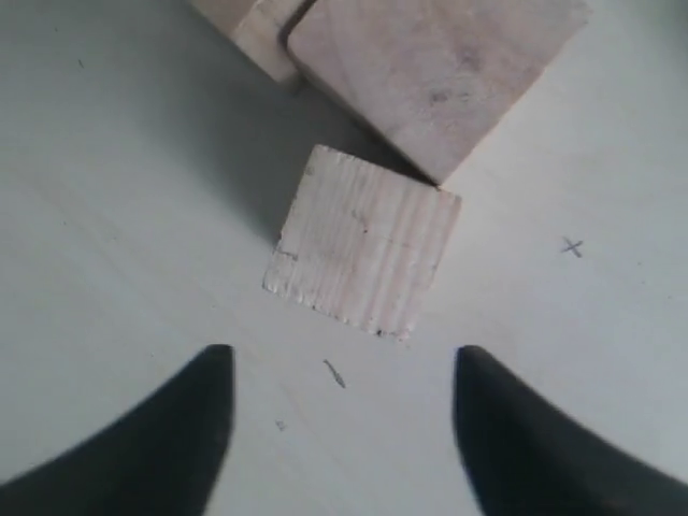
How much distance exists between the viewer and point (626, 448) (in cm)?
20.4

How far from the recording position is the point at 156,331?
225mm

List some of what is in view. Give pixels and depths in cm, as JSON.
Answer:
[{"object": "small pencil cross", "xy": [572, 247], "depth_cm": 20.1}]

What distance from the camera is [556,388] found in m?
0.206

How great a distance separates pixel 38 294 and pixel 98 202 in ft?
0.159

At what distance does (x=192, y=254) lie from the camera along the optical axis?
22.0cm

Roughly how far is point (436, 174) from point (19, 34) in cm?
18.8

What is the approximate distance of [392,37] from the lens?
5.72 inches

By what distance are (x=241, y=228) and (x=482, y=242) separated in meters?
0.096

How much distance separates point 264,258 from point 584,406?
0.450 ft

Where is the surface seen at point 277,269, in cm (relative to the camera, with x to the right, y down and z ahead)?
(-2.0, 1.0, 16.6)

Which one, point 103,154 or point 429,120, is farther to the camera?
point 103,154

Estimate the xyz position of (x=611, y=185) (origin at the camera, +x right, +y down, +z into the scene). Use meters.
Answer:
(0.100, -0.019, 0.198)

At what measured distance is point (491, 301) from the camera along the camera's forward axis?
0.207 meters

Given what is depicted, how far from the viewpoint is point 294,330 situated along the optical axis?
217 millimetres

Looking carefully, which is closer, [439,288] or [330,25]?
[330,25]

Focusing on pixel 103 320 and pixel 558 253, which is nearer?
pixel 558 253

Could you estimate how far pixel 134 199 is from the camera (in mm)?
221
